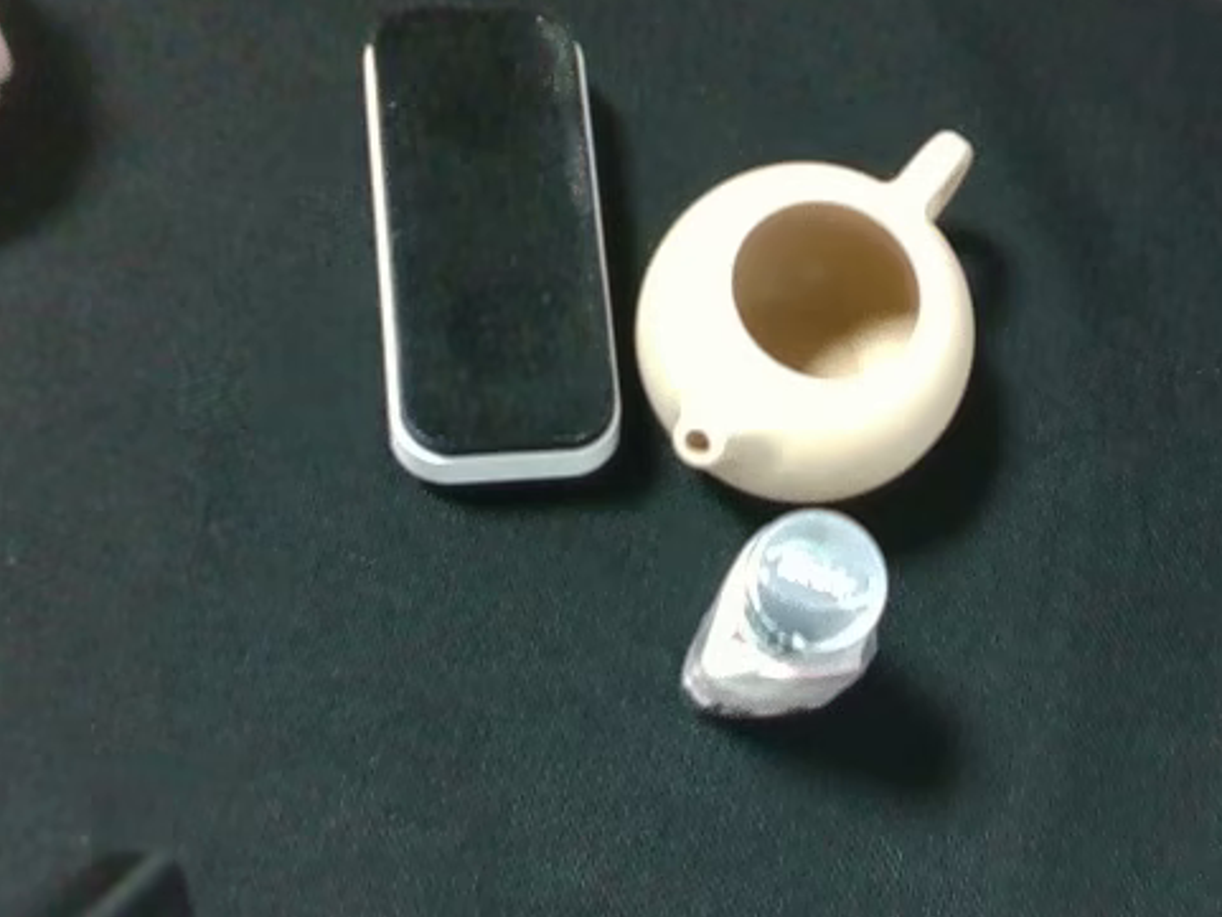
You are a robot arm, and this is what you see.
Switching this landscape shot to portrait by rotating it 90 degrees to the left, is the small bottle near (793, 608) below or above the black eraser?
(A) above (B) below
(A)

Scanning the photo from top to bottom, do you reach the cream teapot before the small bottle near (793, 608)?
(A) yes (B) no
(A)

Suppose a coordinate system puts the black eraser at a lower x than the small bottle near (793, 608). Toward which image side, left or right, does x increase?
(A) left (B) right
(B)

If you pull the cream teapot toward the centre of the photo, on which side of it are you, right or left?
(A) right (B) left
(B)

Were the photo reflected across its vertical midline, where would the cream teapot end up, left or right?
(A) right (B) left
(B)

